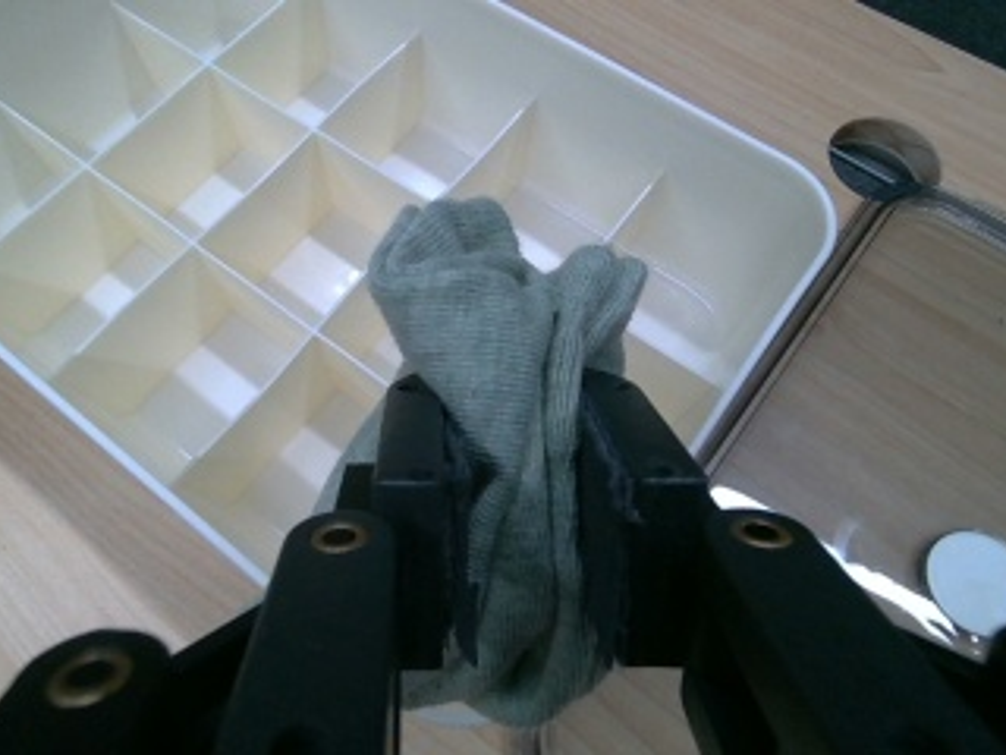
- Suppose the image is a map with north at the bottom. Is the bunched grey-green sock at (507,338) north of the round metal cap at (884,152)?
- yes
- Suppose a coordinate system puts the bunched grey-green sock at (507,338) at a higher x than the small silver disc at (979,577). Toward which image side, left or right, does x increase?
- left
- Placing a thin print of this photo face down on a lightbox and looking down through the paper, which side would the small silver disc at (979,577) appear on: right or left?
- left
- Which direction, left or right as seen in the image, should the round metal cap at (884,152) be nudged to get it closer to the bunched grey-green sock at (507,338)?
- left
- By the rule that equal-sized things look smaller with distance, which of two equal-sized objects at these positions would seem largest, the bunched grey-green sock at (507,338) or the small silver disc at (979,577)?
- the bunched grey-green sock
